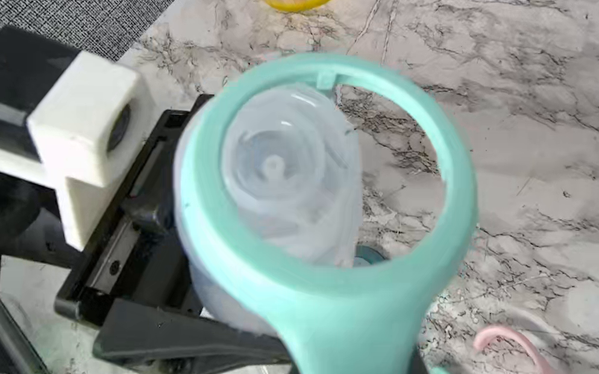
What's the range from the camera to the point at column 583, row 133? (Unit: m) about 0.385 m
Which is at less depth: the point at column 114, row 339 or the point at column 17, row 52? the point at column 17, row 52
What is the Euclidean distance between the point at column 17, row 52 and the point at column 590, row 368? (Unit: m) about 0.415 m
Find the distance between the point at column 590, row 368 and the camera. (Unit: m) about 0.319 m
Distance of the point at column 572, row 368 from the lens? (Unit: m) about 0.324 m
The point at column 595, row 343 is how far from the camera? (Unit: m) about 0.323 m
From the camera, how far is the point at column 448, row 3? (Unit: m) about 0.508 m
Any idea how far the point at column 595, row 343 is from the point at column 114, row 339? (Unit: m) about 0.356 m
